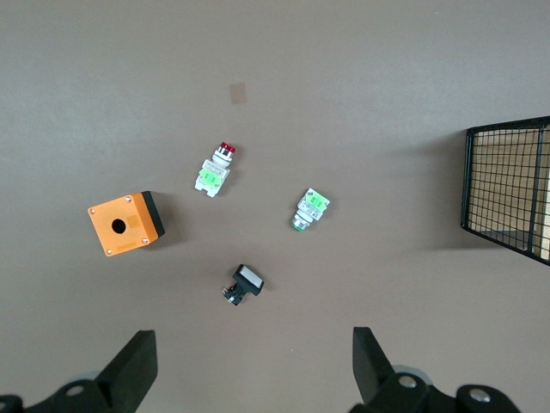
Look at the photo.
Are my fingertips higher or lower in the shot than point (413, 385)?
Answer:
higher
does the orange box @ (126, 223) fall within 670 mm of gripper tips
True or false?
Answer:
true
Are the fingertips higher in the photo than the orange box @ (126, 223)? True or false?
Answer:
false
